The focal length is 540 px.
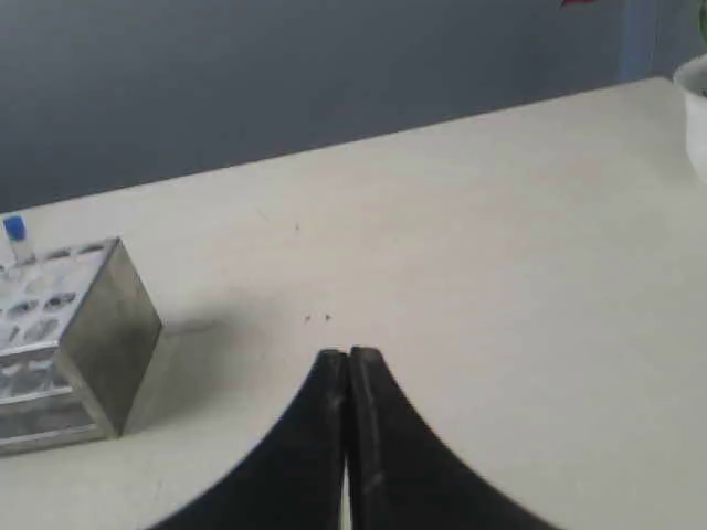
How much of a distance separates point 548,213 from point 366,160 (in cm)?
23.2

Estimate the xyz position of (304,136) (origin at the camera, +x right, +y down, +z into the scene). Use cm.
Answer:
(-8.7, -19.0, 97.9)

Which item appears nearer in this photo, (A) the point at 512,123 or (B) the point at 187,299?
(B) the point at 187,299

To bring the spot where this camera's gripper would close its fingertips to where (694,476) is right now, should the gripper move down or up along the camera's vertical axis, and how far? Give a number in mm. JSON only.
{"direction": "down", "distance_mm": 79}

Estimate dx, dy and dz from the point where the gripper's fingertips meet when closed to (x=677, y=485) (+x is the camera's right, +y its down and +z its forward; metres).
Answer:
(0.154, 0.083, 0.138)

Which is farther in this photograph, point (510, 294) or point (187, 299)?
point (187, 299)

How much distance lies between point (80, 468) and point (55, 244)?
33.8cm

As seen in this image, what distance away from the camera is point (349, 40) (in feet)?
2.919

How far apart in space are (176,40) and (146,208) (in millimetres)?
382

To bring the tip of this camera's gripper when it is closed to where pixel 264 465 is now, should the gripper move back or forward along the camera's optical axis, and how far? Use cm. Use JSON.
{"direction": "back", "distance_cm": 4.7}

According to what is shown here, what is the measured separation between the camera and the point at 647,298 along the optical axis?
14.27 inches

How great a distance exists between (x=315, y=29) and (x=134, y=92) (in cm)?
32.7

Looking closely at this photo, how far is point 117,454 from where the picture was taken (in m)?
0.345

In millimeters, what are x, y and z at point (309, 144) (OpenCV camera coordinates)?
(-77, -177, 987)

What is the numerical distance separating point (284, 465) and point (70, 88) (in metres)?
1.015

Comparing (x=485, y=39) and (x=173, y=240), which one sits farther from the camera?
(x=485, y=39)

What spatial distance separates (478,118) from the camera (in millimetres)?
663

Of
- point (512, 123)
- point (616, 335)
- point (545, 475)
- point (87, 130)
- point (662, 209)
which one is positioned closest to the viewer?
point (545, 475)

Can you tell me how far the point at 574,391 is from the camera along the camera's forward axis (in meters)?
0.313

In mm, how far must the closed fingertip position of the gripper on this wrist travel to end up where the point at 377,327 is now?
274

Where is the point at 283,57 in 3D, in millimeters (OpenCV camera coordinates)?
(-114, -305, 905)

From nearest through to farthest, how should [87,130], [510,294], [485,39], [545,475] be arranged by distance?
1. [545,475]
2. [510,294]
3. [485,39]
4. [87,130]

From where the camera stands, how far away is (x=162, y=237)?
1.879ft

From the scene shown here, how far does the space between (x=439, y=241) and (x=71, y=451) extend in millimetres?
310

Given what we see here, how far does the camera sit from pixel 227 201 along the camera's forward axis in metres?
0.614

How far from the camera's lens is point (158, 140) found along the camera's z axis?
3.210 feet

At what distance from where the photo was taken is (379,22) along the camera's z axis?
875 millimetres
